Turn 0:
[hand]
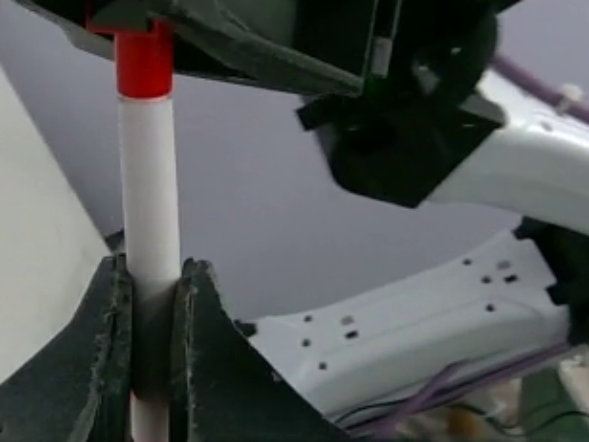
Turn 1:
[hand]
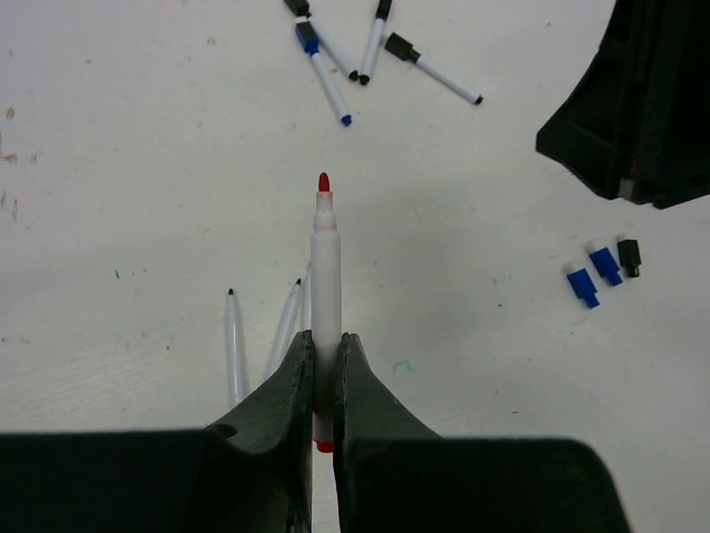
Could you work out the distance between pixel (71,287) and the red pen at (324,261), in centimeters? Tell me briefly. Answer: roughly 25.6 cm
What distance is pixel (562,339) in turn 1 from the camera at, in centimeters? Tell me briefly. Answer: Maybe 35.4 cm.
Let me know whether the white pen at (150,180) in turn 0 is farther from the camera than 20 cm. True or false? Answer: false
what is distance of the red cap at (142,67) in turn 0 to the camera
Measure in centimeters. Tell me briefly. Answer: 10.8 cm, roughly.
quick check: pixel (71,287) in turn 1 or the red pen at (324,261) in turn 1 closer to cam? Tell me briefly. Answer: The red pen at (324,261) in turn 1, I think.
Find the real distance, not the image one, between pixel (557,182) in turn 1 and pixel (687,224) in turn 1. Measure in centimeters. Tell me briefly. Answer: About 13.9 cm.
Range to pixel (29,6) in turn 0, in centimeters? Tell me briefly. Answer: 9.8 cm, roughly.
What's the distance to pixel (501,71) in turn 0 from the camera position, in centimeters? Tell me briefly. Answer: Around 35.7 cm.
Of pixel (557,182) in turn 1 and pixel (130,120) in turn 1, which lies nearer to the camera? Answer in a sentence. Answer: Pixel (130,120) in turn 1 is closer.
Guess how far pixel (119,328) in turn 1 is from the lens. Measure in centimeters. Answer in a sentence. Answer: It's 29.3 cm away.
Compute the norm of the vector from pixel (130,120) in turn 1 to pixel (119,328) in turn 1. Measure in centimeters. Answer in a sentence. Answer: They're about 16.4 cm apart.
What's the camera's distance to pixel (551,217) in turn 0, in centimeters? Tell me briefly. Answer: About 40.1 cm from the camera.
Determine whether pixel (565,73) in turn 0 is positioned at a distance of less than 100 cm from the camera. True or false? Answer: true
